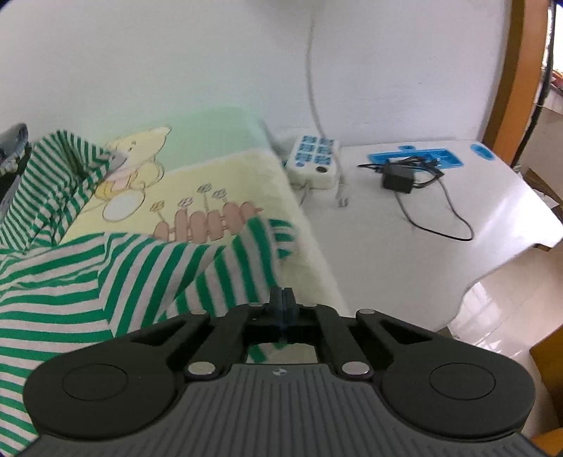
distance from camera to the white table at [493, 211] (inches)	18.0
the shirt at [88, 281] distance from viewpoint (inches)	7.2
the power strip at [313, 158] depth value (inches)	20.0
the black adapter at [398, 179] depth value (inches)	18.9
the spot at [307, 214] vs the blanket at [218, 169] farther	spot at [307, 214]
